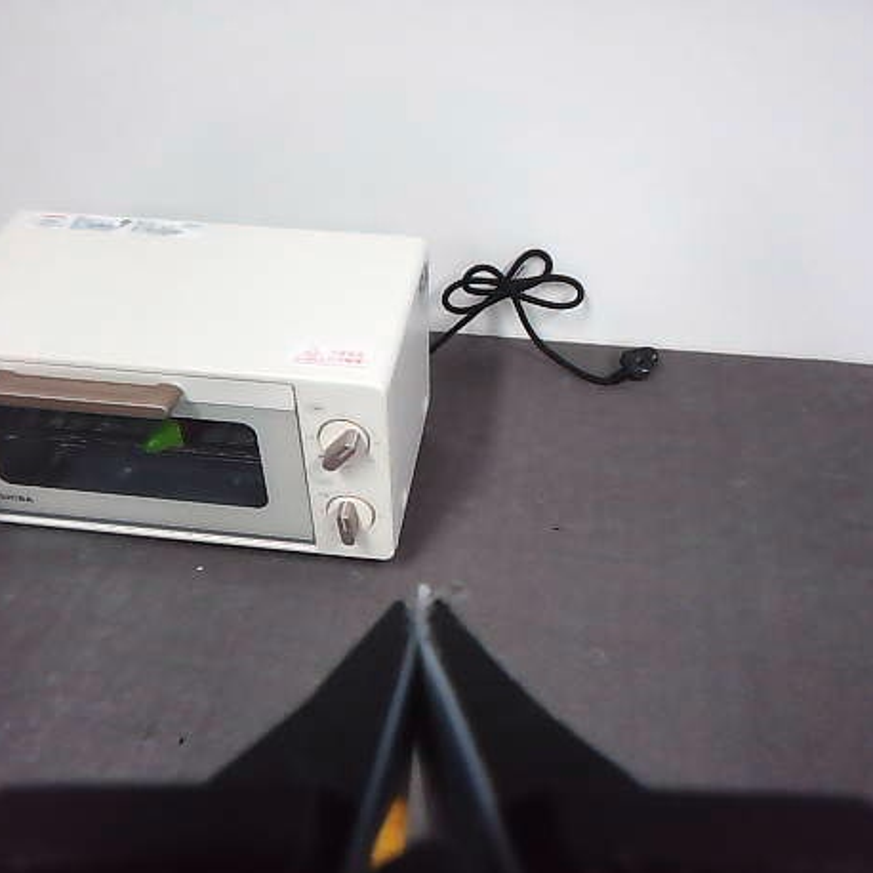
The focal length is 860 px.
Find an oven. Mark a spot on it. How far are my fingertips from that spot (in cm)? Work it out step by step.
Where the fingertips would meet: at (428, 660), depth ≈ 12.3 cm
Oven: at (180, 286), depth ≈ 65.5 cm
Forward = object depth - fingertip depth = 65.5 - 12.3 = 53.2 cm
Right of the fingertips ≈ -18.5 cm
Down from the fingertips ≈ -15.8 cm
Distance = √(forward² + right² + down²) = √(53.2² + (-18.5)² + (-15.8)²) = 58.5 cm
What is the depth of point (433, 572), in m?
0.712
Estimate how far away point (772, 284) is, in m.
0.884
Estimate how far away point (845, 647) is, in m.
0.662
